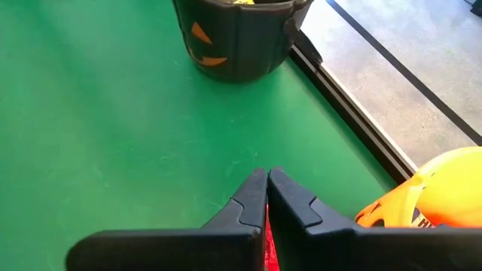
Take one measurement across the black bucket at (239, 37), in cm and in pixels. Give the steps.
Physical size ≈ 14.1 cm
Opposite edges: (184, 41), (297, 41)
Size in the image = 297 − 184 = 113 px
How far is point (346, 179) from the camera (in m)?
0.299
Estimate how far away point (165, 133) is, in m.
0.306
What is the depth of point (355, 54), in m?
1.647
